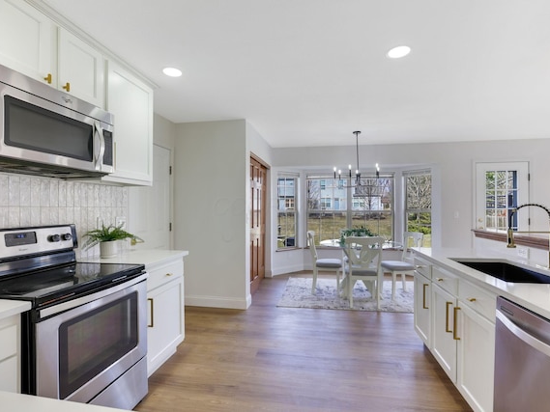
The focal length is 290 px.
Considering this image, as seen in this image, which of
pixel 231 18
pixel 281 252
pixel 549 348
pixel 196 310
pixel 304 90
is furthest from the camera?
pixel 281 252

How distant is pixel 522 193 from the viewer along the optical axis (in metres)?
4.78

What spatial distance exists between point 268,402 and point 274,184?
13.1ft

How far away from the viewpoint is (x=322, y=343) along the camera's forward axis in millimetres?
2708

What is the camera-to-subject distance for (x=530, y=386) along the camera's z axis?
3.86 feet

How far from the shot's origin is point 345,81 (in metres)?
2.59

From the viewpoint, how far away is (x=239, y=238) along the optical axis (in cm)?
360

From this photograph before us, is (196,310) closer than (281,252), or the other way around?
(196,310)

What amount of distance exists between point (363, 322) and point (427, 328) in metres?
0.90

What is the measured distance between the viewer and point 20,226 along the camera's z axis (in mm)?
1746

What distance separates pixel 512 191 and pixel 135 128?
5.61 m

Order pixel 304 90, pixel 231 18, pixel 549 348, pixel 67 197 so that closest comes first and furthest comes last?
pixel 549 348 < pixel 231 18 < pixel 67 197 < pixel 304 90

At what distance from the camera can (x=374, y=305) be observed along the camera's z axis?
375cm

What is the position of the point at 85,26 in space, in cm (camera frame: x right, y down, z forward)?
(-117, -111, 181)

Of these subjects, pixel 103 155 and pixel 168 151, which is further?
pixel 168 151

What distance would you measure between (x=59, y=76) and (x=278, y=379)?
7.99ft

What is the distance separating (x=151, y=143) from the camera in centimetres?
258

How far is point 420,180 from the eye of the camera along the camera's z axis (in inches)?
214

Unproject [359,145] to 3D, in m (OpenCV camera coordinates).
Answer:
(1.47, -1.07, 5.16)

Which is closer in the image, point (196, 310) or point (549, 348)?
point (549, 348)

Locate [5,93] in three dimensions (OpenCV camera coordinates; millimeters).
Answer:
(-1221, -512, 1329)

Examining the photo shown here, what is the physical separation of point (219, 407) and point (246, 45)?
2389mm

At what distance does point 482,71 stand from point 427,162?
281 cm
